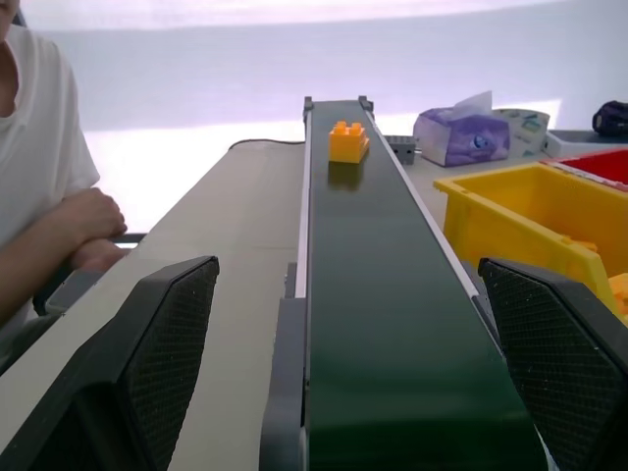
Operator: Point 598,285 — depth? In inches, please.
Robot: 8.2 in, roughly.
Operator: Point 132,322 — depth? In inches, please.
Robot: 2.6 in, roughly.
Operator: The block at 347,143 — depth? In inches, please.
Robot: 14.7 in, roughly.
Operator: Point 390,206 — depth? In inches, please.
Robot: 11.3 in, roughly.
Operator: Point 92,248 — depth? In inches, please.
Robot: 22.8 in, roughly.
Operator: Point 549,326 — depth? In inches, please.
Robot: 2.9 in, roughly.
